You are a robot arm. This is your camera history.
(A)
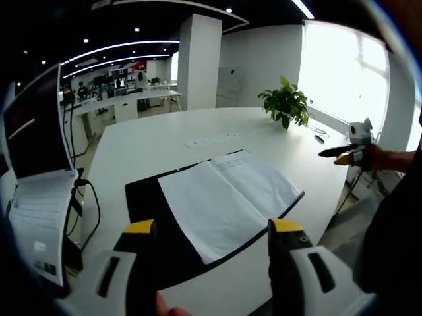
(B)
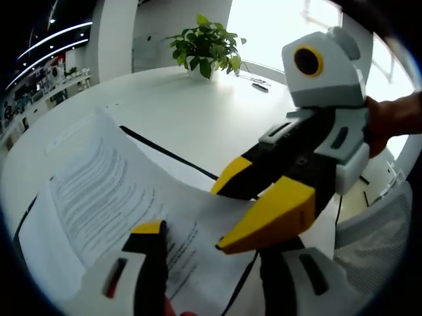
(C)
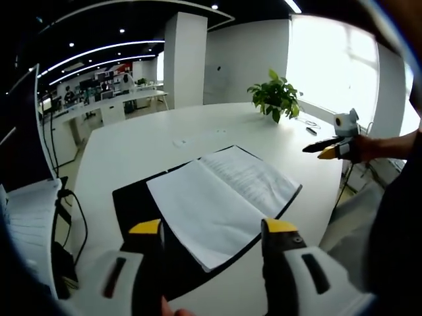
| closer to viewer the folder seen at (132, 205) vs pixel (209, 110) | The folder seen at (132, 205). |
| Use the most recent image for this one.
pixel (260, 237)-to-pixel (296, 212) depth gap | 49mm. |
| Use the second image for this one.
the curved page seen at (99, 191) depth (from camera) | 128mm. |
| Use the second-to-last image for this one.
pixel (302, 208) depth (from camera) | 41mm. |
